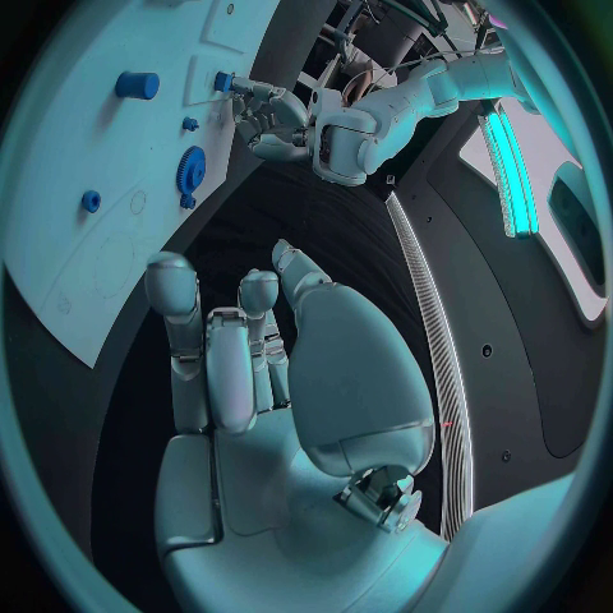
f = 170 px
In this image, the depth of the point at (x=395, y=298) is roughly 1.51 metres.
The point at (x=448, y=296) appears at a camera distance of 1.43 metres.
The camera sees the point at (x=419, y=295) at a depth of 1.82 metres.
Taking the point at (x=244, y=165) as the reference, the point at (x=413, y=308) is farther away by 1.20 metres.
